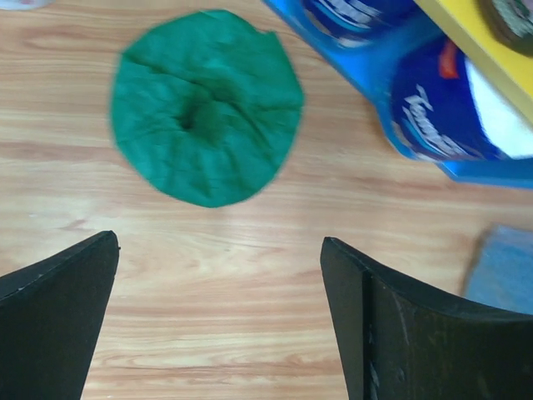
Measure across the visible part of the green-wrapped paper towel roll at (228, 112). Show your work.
Actual size ~ 10.7 cm
Edges: (116, 78), (295, 133)
Apparent size = sqrt((295 - 116)**2 + (133 - 78)**2) = 187 px
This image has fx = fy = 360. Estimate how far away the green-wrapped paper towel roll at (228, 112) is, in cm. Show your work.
Distance from the camera = focal length * actual size / apparent size = 360 * 10.7 / 187 = 20.6 cm
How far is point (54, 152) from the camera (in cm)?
30.7
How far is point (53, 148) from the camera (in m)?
0.306
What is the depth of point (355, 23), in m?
0.252
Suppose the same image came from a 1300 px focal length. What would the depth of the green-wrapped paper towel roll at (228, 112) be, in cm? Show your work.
Distance from the camera = focal length * actual size / apparent size = 1300 * 10.7 / 187 = 74.4 cm
